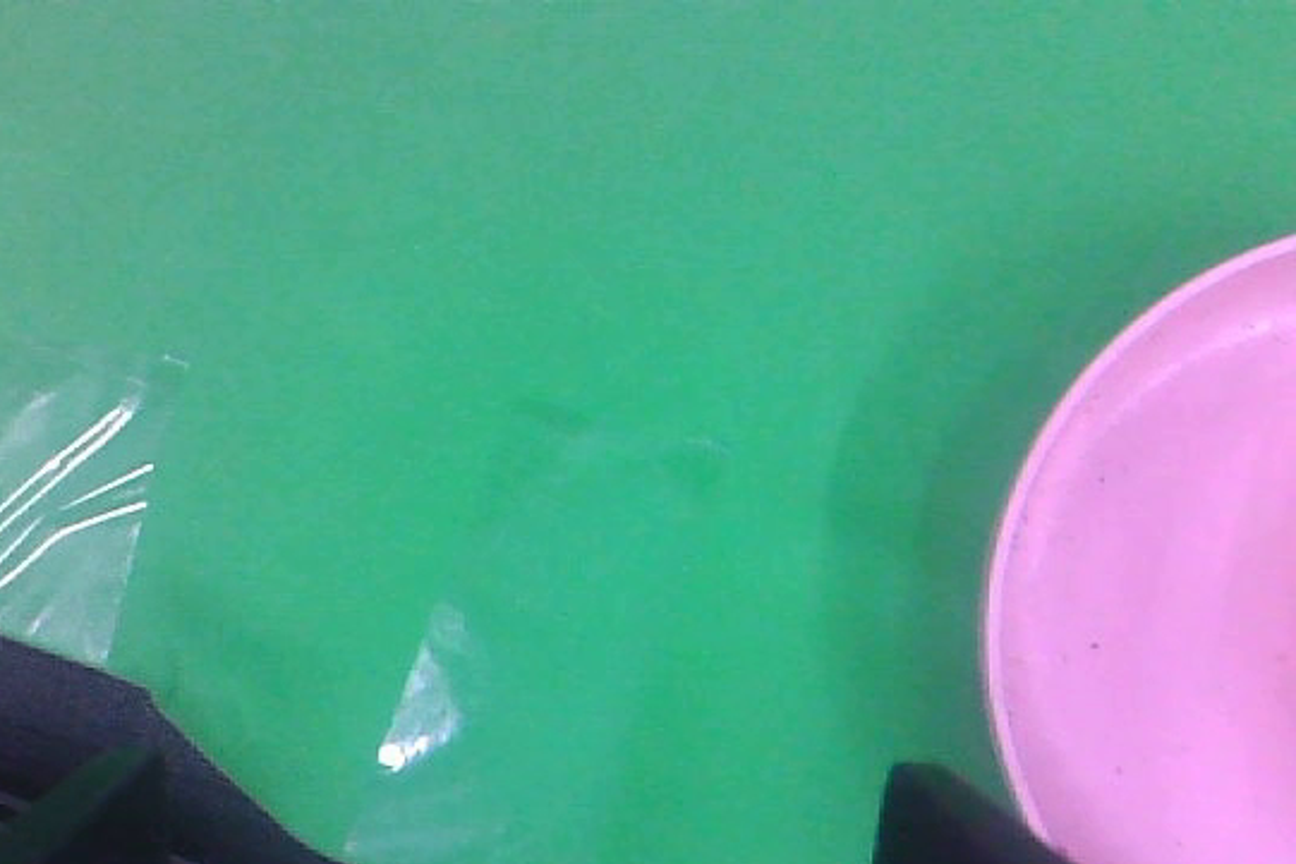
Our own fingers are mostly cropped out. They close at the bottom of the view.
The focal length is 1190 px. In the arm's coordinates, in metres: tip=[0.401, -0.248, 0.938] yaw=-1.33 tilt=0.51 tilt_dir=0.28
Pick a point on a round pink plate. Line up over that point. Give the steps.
Round pink plate: at (1165, 623)
Where the gripper would land: (528, 757)
Offset right in the image ≈ 0.148 m
Offset up in the image ≈ 0.033 m
Image right, in the arm's axes = (cos(yaw), sin(yaw)) = (cos(-1.33), sin(-1.33)) = (0.238, -0.971)
Image up, in the arm's axes = (-sin(yaw), cos(yaw)) = (0.971, 0.238)
Move = offset right · image right + offset up · image up = 0.148 · (0.238, -0.971) + 0.033 · (0.971, 0.238) = (0.067, -0.136) m
Goal = tip + move = (0.401, -0.248) + (0.067, -0.136) = (0.468, -0.384) m
Distance to move = √(0.067² + (-0.136)²) = 0.152 m
Lined up already (within 0.02 m)? 0.152 ≥ 0.02, so no
